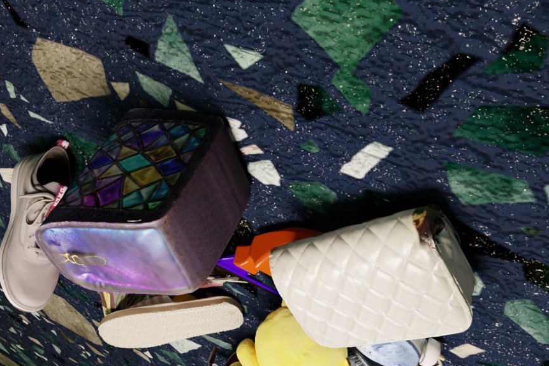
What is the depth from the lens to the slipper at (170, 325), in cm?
102.9
